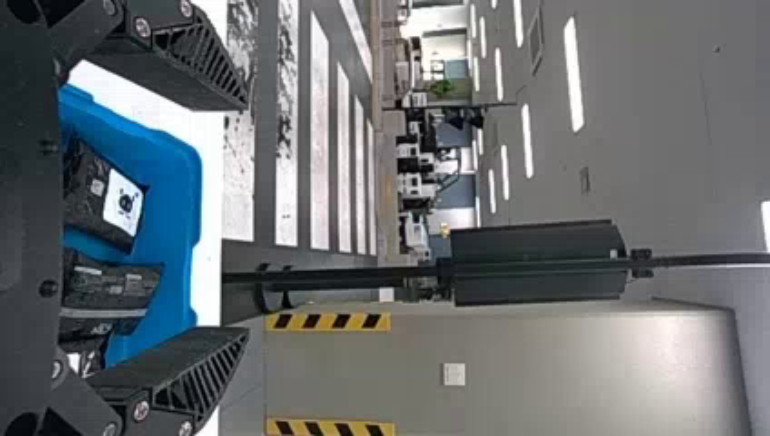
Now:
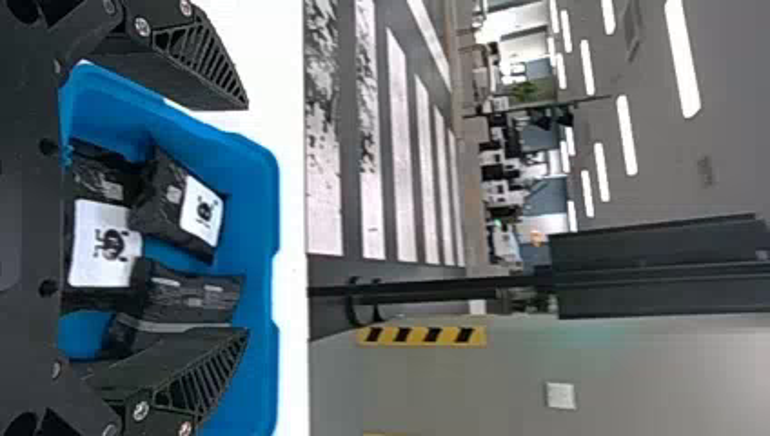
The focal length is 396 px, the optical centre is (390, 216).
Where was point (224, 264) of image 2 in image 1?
[141, 252]
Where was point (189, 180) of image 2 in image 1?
[112, 173]
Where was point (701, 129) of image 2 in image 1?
[585, 143]
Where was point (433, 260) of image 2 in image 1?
[345, 248]
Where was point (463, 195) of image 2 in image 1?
[379, 185]
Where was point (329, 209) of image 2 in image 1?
[242, 194]
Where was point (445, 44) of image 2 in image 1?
[369, 34]
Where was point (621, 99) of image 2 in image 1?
[525, 108]
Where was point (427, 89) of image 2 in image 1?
[349, 78]
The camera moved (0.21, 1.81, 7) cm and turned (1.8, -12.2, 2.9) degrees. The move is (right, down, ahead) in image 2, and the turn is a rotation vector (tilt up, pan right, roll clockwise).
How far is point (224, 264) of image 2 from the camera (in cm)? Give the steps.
Match in image 1: (141, 252)
Lens distortion: small
With the camera's turn undone = (141, 252) rotated by (-1.8, 12.2, -2.9) degrees = (248, 270)
Shift in x = 248 - 224 = 24 px
Pixels from centre = 248 - 390 = -142 px
Depth = (focal length · move right - pixels from centre · move ahead) / shift = (396 · 0.21 - (-142) · 7) / 24 = (83.16 - (-994)) / 24 = 1077.16 / 24 = 44.9 cm
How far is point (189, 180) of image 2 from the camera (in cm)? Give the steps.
Match in image 1: (112, 173)
Lens distortion: small
With the camera's turn undone = (112, 173) rotated by (-1.8, 12.2, -2.9) degrees = (222, 200)
Shift in x = 222 - 189 = 33 px
Pixels from centre = 222 - 390 = -168 px
Depth = (focal length · move right - pixels from centre · move ahead) / shift = (396 · 0.21 - (-168) · 7) / 33 = (83.16 - (-1176)) / 33 = 1259.16 / 33 = 38.2 cm
